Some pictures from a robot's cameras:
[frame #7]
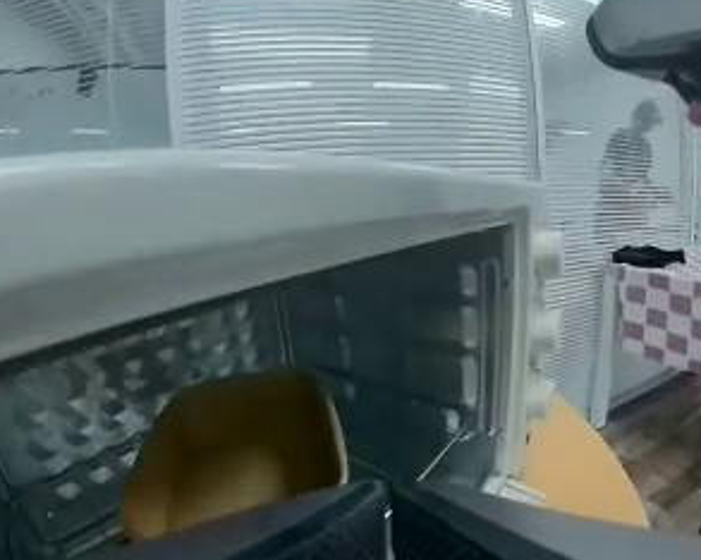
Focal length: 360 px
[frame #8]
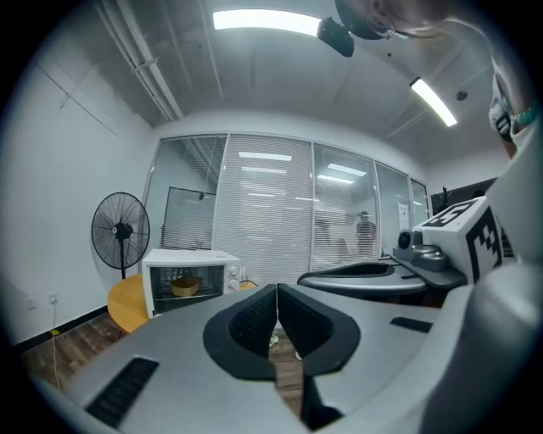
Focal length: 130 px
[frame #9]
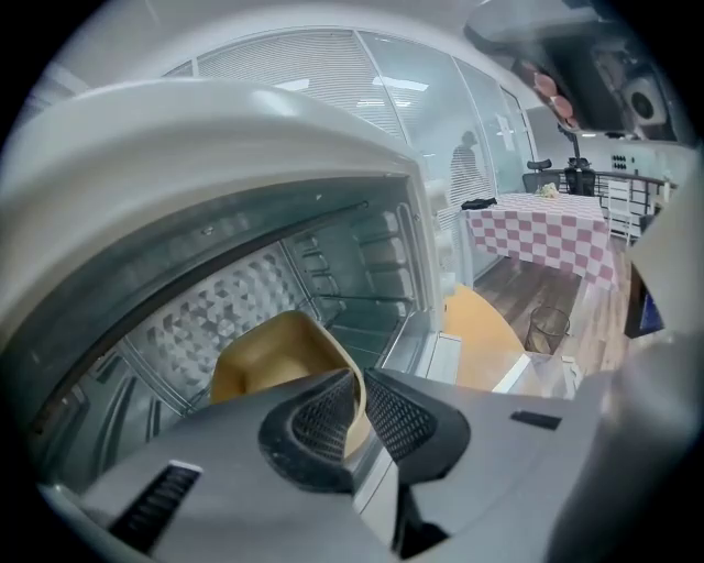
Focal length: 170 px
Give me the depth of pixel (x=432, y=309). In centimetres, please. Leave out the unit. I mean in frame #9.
21.1
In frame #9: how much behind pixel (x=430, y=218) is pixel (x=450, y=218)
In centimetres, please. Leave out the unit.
97.2
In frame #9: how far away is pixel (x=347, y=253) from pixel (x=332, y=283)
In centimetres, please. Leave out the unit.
7.5
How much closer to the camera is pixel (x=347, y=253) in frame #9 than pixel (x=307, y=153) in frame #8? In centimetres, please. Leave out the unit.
127.3
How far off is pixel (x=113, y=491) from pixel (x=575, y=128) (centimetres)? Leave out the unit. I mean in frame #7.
150.4
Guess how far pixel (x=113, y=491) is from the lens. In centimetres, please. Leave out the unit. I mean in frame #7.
25.1
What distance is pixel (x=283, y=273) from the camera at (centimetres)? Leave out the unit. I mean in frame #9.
29.6
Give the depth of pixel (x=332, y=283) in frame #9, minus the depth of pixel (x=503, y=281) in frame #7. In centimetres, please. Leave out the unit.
5.8
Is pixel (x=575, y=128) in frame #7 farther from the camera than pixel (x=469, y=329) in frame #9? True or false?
true
